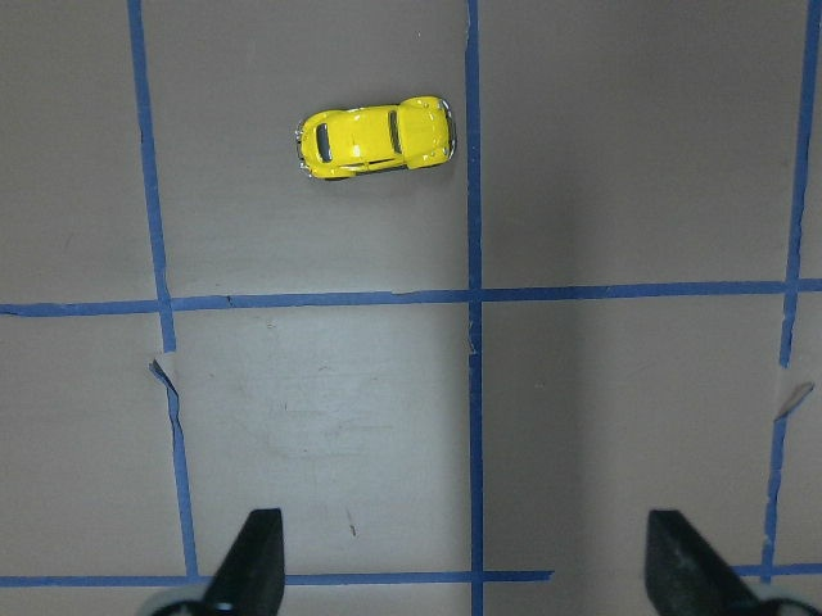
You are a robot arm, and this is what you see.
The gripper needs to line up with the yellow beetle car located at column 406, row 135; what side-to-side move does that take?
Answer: Left by 0.018 metres.
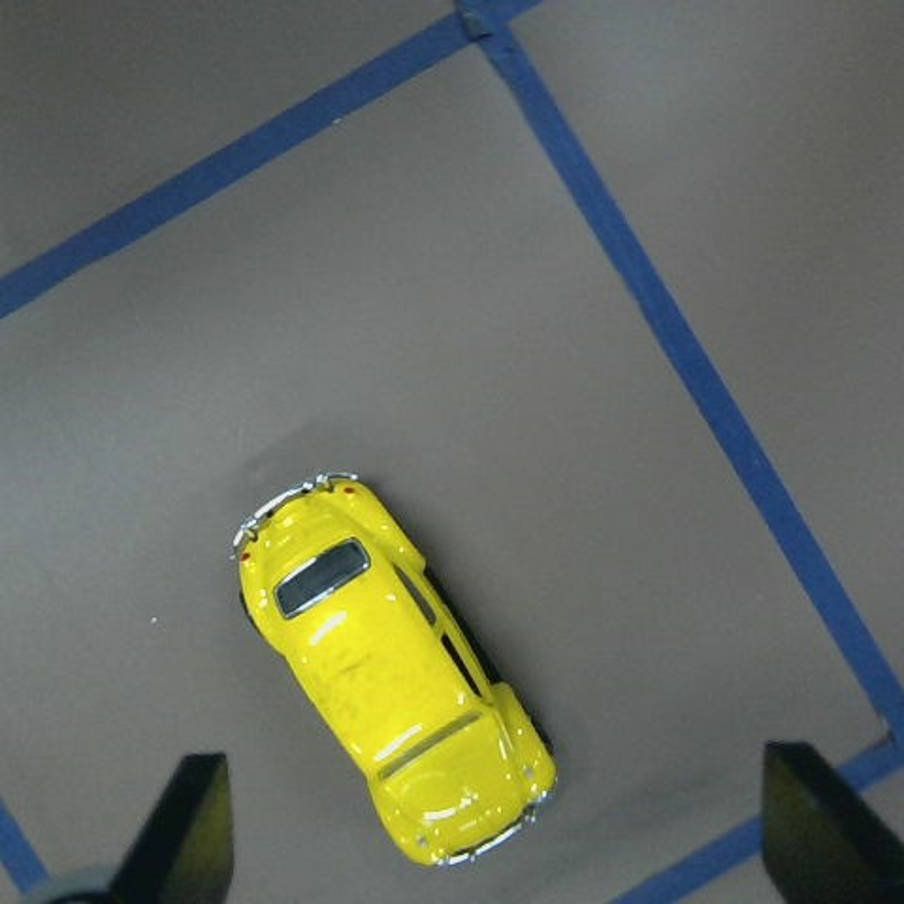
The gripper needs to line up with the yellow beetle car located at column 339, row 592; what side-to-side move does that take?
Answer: Left by 0.034 metres.
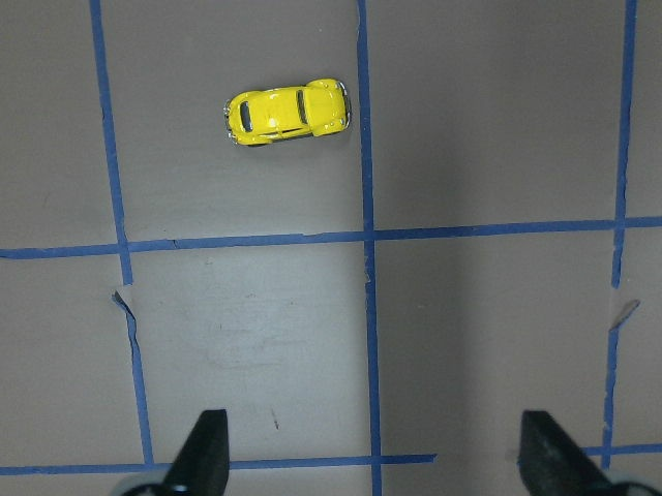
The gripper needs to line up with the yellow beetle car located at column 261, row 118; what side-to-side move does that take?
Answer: Left by 0.076 metres.
